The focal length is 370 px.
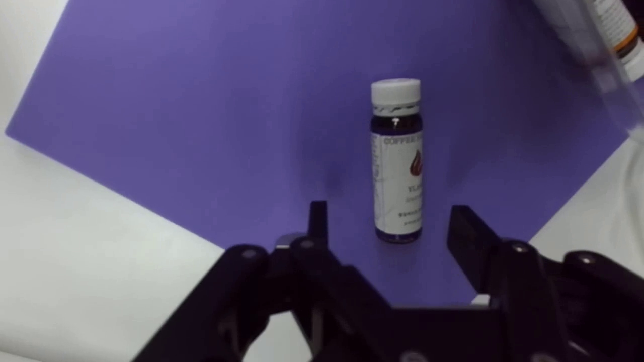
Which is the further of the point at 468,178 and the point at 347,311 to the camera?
the point at 468,178

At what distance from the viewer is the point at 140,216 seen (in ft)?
0.617

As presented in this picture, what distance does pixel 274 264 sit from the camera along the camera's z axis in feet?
0.392

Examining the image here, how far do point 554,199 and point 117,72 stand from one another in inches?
9.32

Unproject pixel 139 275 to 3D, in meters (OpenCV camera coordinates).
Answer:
(-0.099, 0.050, 0.200)

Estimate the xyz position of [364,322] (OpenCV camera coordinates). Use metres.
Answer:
(0.009, 0.030, 0.081)

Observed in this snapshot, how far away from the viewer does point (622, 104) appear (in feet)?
0.620

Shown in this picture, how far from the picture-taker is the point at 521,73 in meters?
0.184

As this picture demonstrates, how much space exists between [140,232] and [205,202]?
3.8 cm

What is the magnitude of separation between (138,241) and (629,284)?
20.3cm

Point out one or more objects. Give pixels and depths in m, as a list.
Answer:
- label (395,200): 0.181 m

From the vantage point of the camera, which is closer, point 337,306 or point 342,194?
point 337,306

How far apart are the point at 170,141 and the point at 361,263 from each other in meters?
0.121

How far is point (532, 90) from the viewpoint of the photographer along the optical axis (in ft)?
0.616

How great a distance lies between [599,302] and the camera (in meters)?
0.112

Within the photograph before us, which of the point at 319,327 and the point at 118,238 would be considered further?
the point at 118,238

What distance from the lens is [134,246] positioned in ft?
0.634

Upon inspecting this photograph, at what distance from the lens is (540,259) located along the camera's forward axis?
0.118 meters
